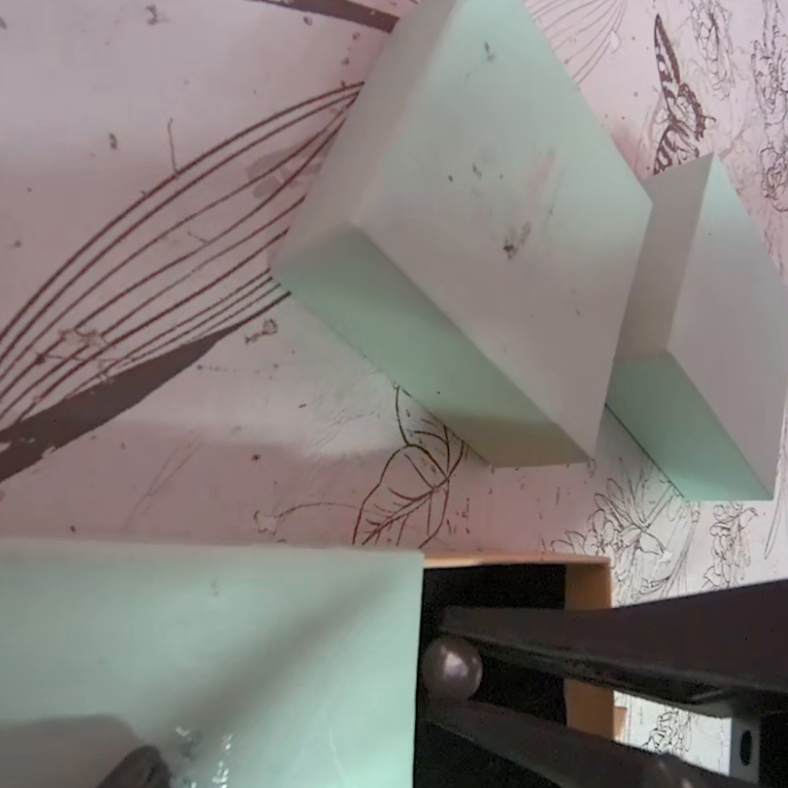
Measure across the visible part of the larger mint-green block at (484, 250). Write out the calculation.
Actual size ≈ 9.5 cm
Endpoints: (384, 370), (596, 118)
Apparent size = √((596 − 384)² + (370 − 118)²) = 329 px
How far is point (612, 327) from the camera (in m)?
0.188
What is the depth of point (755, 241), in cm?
26.4
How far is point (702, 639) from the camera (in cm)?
12.6
